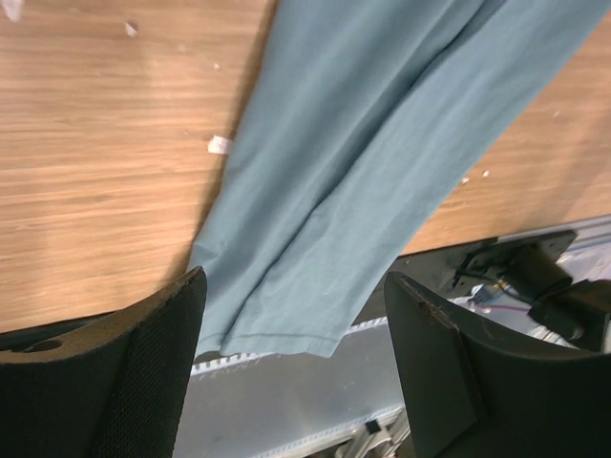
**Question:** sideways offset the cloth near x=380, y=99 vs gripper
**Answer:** right 5.6cm

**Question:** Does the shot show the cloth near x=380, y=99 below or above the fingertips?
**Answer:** above

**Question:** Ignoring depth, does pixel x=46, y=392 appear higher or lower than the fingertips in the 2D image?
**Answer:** lower

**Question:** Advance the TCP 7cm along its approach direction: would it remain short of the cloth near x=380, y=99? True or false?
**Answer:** true

